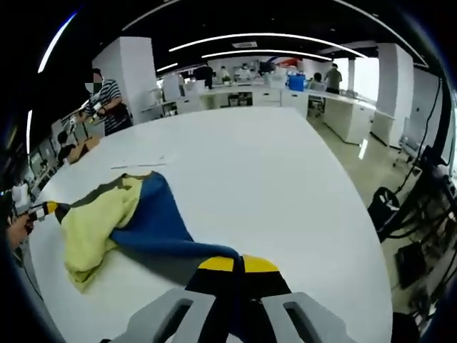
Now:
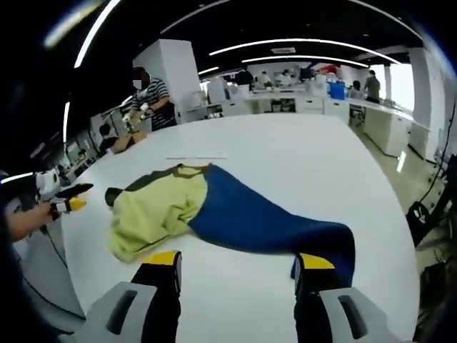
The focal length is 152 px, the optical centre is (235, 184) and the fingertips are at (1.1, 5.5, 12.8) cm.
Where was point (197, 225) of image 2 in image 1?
[130, 240]
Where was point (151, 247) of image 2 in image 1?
[98, 269]
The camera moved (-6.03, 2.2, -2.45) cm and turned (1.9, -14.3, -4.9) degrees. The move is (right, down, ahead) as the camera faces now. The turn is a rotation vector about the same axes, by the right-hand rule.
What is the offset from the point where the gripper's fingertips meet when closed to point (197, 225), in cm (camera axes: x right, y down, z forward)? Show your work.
Match in image 1: (130, 240)
Lens distortion: too large to triangulate
Estimated depth ≈ 23.6 cm
Right of the camera ≈ -6.3 cm
Down from the camera ≈ 6.8 cm
From the fingertips = (right, down, depth) - fingertips = (-6.3, 6.8, 23.6) - (1.1, 5.5, 12.8) = (-7.4, 1.3, 10.8) cm
Between the fingers? no
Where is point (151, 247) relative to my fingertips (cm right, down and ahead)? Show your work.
Match in image 1: (98, 269)
Lens distortion: too large to triangulate
Estimated depth ≈ 22.3 cm
Right of the camera ≈ -15.0 cm
Down from the camera ≈ 11.2 cm
From the fingertips = (right, down, depth) - fingertips = (-15.0, 11.2, 22.3) - (1.1, 5.5, 12.8) = (-16.1, 5.7, 9.5) cm
Between the fingers? no
